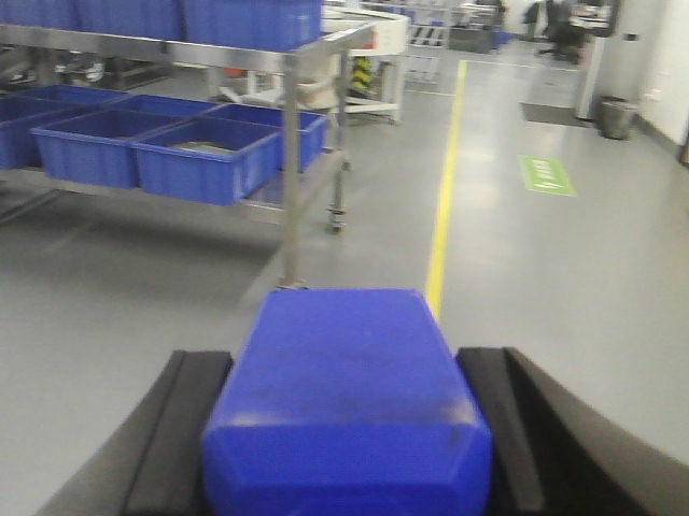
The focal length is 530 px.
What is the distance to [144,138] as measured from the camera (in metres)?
1.816

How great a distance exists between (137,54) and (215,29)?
0.817 ft

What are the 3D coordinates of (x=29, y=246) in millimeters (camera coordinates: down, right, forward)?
(22, -1252, 2151)

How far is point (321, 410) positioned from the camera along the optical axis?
83 millimetres

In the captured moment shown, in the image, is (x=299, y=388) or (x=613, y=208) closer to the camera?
(x=299, y=388)

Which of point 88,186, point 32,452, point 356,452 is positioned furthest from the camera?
point 88,186

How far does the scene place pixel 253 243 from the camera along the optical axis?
2.252 m

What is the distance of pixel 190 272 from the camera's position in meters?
2.010

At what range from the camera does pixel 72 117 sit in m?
2.084

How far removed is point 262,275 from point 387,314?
192.7 centimetres

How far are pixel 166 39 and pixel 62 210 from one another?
123.0 centimetres

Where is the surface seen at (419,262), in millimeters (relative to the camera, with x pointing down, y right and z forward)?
(90, 311, 2206)

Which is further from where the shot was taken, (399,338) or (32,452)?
(32,452)

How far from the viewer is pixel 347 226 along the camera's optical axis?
248.1 cm

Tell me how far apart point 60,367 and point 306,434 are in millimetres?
1666

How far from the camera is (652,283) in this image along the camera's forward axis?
221.1 cm

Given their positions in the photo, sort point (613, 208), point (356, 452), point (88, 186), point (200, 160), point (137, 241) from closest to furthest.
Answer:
point (356, 452), point (200, 160), point (88, 186), point (137, 241), point (613, 208)

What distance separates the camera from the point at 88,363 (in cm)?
153.0

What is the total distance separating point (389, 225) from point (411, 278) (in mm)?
499

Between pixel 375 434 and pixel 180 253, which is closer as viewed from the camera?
pixel 375 434

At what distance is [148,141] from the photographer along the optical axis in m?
1.825

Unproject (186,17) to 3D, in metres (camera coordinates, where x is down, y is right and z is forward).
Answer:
(-0.663, -0.465, 1.594)

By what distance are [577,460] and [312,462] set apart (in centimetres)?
3.8
